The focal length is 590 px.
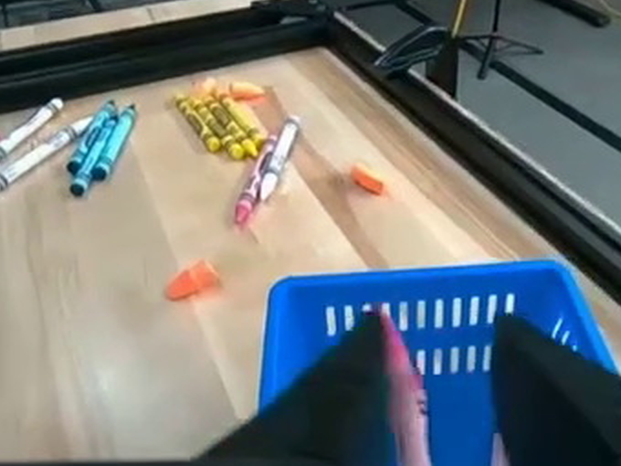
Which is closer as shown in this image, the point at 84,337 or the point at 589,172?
the point at 84,337

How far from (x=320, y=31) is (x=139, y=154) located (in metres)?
0.209

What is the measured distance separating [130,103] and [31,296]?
0.201 metres

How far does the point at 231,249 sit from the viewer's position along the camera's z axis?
0.329m

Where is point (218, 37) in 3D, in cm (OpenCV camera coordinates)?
(-7.7, -16.8, 52.3)

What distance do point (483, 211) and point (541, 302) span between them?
125 millimetres

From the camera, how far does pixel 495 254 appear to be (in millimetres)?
307

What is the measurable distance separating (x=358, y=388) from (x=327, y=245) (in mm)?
252

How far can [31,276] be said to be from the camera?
12.83 inches

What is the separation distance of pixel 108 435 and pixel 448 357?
0.140m

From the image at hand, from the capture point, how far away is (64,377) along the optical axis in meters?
0.273

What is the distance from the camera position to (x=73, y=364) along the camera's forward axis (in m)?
0.278

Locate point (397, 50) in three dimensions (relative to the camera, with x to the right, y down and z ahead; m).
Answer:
(0.066, -0.137, 0.439)

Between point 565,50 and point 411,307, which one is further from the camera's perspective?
point 565,50

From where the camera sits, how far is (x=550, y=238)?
309 millimetres

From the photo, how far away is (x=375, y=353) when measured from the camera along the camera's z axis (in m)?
0.084

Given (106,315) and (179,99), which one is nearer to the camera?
(106,315)

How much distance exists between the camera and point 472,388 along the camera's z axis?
0.241m

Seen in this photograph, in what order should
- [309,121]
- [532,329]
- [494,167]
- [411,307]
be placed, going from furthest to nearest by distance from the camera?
[309,121]
[494,167]
[411,307]
[532,329]

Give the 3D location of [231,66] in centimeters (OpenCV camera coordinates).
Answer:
(-6.4, -13.9, 50.8)

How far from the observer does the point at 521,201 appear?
329 millimetres

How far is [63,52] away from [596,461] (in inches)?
21.06

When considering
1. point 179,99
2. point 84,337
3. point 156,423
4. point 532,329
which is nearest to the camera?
point 532,329
